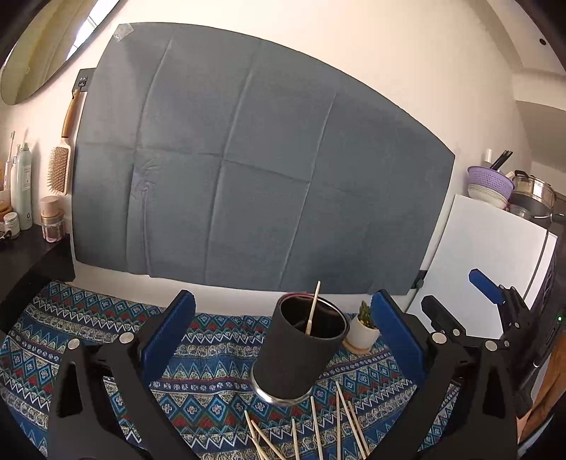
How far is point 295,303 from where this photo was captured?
0.32 m

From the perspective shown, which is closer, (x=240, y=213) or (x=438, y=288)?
(x=240, y=213)

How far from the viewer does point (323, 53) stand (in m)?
0.39

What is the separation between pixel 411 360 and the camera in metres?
0.06

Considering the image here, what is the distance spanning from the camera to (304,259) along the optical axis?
56.7 cm

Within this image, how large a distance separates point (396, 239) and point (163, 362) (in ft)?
2.37

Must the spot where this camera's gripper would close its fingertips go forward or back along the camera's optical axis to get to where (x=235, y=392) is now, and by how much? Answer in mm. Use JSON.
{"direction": "forward", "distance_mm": 133}

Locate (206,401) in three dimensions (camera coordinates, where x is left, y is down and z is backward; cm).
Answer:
(11.2, 25.2, -23.6)

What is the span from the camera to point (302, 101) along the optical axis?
42.6cm

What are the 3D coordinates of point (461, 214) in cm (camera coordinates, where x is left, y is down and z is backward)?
(-71.9, -6.8, -65.7)

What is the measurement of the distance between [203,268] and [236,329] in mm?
175

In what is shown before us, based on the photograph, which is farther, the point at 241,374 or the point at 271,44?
the point at 271,44

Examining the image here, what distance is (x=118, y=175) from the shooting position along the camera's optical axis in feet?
1.20

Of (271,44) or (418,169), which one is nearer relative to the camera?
(271,44)

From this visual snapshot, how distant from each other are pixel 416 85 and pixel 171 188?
2.499ft

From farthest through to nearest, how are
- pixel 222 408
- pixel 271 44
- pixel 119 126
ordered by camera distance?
pixel 271 44, pixel 119 126, pixel 222 408

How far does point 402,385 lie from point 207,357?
1.342ft

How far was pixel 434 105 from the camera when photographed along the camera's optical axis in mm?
524

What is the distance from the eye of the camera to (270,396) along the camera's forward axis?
0.27 m

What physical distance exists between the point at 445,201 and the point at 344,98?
1.934 feet

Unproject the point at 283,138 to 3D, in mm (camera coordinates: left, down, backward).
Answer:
(-1, -201, -445)

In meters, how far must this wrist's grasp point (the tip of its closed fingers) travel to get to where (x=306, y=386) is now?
0.25

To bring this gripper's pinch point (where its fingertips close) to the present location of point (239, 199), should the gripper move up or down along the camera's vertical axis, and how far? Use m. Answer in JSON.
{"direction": "up", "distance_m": 0.105}

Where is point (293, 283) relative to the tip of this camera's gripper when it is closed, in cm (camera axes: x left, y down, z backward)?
(-3.1, 10.9, -45.8)

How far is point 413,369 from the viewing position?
6.1cm

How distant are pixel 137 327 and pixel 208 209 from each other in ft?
0.94

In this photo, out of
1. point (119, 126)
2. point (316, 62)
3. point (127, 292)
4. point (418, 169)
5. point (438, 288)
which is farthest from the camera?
point (438, 288)
